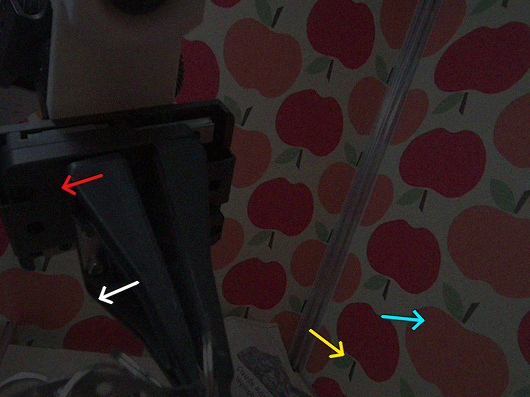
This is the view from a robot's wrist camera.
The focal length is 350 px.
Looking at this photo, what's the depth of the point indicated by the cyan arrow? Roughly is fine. Approx. 77cm.
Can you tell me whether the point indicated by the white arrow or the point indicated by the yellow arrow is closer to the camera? The point indicated by the white arrow.
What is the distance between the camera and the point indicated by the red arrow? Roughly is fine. Approx. 12cm.
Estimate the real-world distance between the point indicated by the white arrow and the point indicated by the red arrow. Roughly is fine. Approx. 5cm.
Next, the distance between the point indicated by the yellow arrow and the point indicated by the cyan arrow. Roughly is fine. Approx. 23cm.
